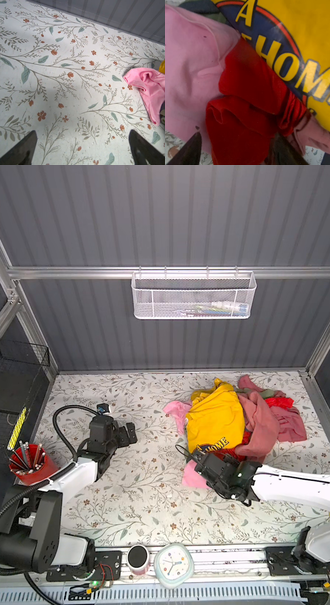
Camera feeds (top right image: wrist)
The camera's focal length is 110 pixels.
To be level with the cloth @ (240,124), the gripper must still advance 0.023 m.
